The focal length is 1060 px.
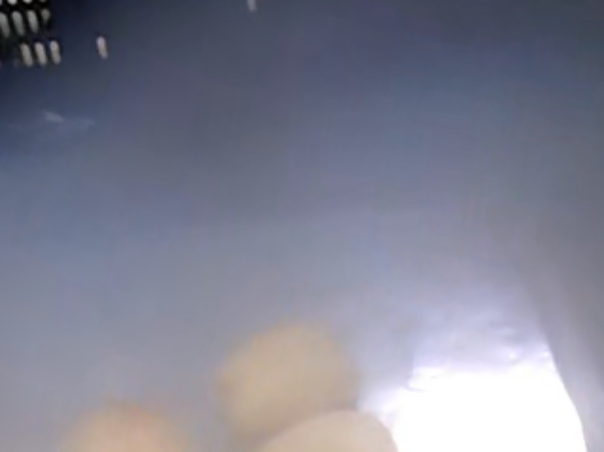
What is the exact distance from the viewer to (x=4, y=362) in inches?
44.97

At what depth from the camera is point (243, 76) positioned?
0.986 m

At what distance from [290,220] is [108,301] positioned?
0.212m

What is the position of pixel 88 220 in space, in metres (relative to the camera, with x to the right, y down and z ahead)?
(-0.215, -0.005, 1.080)

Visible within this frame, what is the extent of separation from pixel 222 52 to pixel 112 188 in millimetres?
191

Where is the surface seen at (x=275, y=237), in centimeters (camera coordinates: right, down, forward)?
(-2.7, 1.2, 108.9)

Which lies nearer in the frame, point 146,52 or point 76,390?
point 146,52

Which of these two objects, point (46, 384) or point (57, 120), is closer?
point (57, 120)

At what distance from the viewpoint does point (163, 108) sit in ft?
3.376

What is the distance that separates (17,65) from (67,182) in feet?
0.417

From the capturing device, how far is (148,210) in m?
1.082

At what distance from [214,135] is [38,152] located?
17.5 centimetres

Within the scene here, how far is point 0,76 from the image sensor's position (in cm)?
101.1

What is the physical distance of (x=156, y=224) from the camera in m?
1.085

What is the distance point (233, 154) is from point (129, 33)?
0.485 ft

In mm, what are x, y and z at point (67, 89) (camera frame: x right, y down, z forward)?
(-221, -128, 1016)

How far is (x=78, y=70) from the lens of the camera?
3.310 feet

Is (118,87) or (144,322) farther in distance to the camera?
(144,322)

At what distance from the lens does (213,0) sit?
37.58 inches

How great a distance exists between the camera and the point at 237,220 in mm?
1077

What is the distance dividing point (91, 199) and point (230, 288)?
0.576 feet
